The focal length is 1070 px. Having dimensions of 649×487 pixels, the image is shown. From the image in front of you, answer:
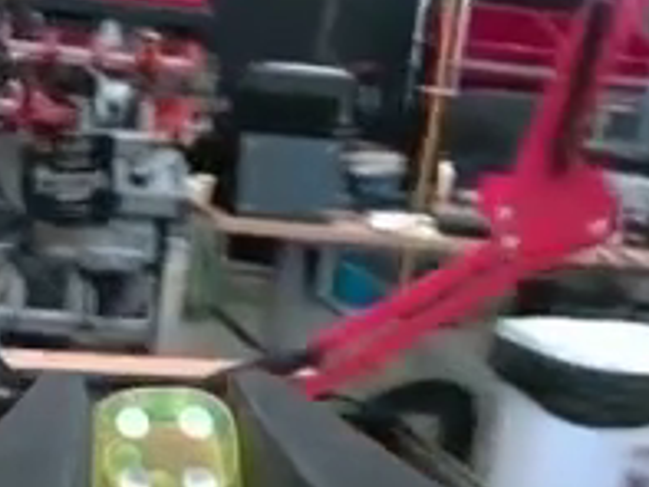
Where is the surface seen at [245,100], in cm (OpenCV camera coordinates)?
(-17.3, -30.3, 229.5)

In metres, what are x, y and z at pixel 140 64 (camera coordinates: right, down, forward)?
(-0.381, -0.372, 2.195)

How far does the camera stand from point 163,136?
223.2 cm

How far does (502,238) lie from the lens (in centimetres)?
52.2

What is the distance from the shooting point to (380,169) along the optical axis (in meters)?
2.695

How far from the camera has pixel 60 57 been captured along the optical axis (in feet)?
6.958

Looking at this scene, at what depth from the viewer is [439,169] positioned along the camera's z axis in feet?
9.030

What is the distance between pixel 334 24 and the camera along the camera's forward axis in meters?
4.259

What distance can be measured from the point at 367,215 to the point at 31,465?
94.94 inches

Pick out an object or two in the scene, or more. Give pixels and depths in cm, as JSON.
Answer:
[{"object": "small yellow-green die", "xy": [166, 475], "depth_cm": 9.7}]

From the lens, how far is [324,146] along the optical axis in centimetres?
232.5

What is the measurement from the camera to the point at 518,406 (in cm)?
230.0

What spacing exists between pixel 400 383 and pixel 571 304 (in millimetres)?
2435

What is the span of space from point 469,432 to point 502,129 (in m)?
2.392
